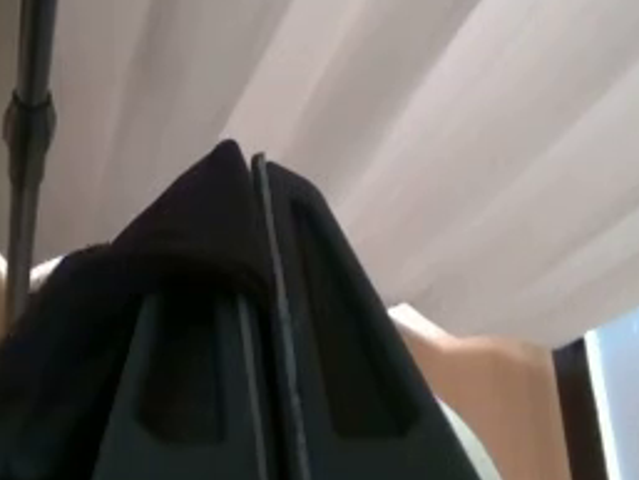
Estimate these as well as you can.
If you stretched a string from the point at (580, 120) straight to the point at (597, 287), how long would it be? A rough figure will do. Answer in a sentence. The point at (580, 120) and the point at (597, 287) sit about 499 mm from each other.
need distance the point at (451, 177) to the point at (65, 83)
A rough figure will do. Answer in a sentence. The point at (65, 83) lies at a distance from the point at (451, 177) of about 491 mm.
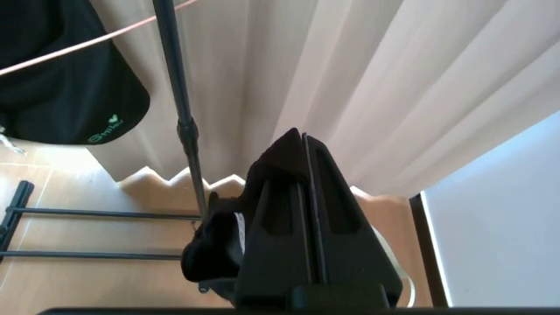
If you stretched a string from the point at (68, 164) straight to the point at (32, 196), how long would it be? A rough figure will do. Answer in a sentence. The point at (68, 164) and the point at (32, 196) sit about 182 mm from each other.
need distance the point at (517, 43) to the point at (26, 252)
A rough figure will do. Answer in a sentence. The point at (26, 252) lies at a distance from the point at (517, 43) of about 1655 mm.
